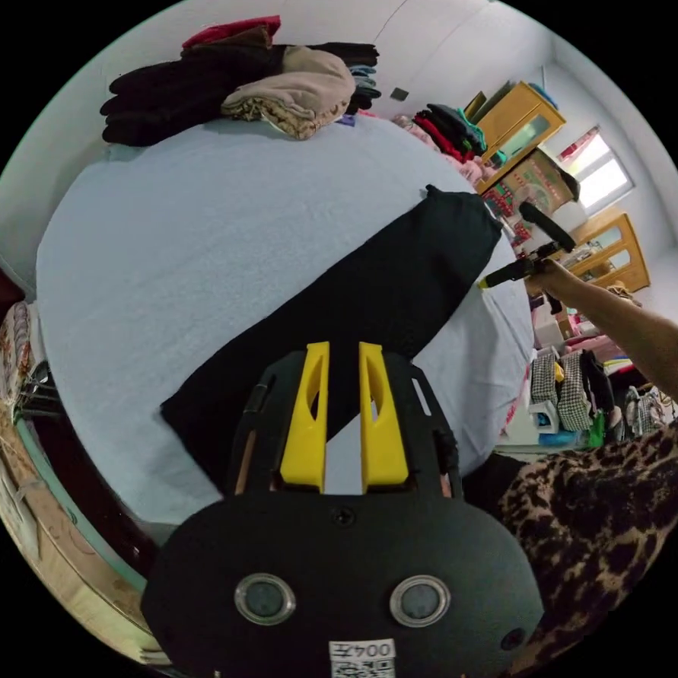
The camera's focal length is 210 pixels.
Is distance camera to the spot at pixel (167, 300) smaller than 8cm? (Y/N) N
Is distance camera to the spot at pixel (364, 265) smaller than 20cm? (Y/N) N
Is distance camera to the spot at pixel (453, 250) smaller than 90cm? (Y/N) Y
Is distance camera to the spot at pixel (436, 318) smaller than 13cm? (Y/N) N
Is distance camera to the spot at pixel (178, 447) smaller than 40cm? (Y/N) Y
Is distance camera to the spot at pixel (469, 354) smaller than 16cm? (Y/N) N
